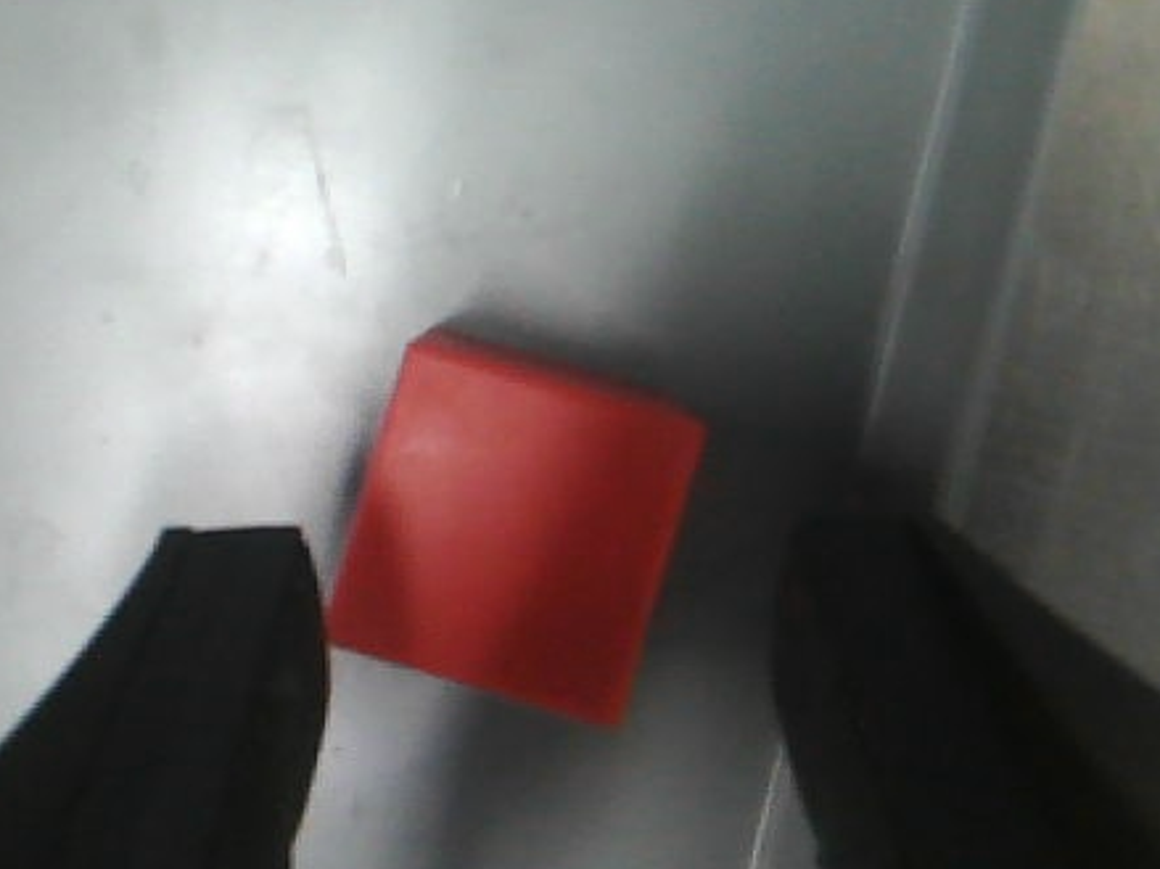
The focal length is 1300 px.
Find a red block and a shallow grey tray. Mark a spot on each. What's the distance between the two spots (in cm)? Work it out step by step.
Red block: pixel (529, 484), depth ~ 14.8 cm
Shallow grey tray: pixel (183, 38), depth ~ 18.4 cm
Offset across the image ~ 7.5 cm
Depth offset = 18.4 - 14.8 = 3.6 cm
Total distance = sqrt(offset across the image**2 + depth offset**2) = sqrt(7.5**2 + 3.6**2) = 8.3 cm
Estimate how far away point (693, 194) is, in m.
0.184
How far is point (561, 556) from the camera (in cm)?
14.8
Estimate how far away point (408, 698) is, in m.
0.183
